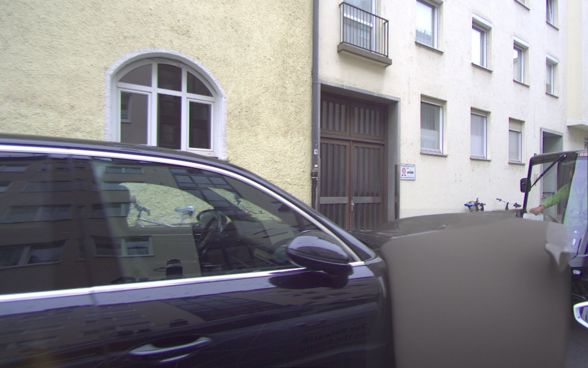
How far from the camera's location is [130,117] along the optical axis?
977 centimetres

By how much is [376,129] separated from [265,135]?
357 centimetres

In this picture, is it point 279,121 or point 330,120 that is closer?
point 279,121

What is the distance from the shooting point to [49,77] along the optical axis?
4.09 metres

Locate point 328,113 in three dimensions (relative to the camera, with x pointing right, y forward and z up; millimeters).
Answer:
(742, 6906, 1588)

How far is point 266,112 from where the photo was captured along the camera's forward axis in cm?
577

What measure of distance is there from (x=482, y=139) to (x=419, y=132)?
3.16 meters

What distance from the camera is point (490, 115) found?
33.1 feet

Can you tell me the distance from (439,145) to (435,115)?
3.04 ft

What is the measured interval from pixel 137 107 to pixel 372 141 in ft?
24.8

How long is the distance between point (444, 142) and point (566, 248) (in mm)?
5322

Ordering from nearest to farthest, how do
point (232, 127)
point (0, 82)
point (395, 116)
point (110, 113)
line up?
1. point (0, 82)
2. point (110, 113)
3. point (232, 127)
4. point (395, 116)

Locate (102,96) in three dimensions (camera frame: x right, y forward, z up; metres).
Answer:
(-2.82, 4.40, 1.25)

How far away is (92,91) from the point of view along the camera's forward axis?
4.35m

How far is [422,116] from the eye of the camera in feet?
29.3

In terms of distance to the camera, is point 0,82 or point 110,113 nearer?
point 0,82

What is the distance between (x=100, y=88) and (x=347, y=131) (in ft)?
16.6

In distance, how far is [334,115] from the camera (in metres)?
7.11

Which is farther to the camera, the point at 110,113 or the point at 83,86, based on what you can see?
the point at 110,113

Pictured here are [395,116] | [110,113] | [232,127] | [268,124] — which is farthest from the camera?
[395,116]

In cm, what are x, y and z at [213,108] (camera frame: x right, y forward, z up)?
(-150, 548, 136)

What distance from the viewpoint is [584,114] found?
13.2 m

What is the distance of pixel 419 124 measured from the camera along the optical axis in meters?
8.89
